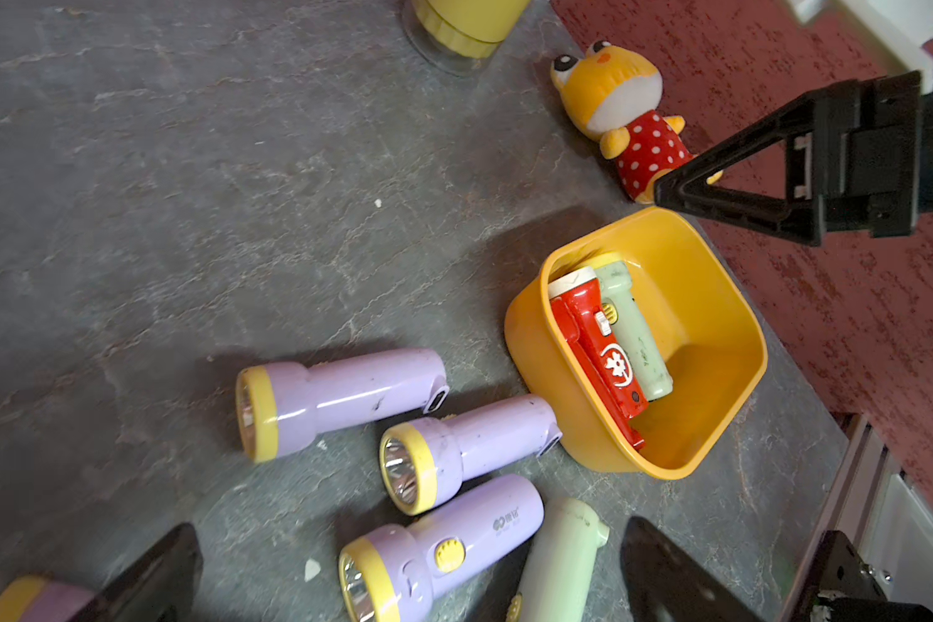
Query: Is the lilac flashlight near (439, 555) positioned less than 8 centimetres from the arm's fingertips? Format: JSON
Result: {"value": false}
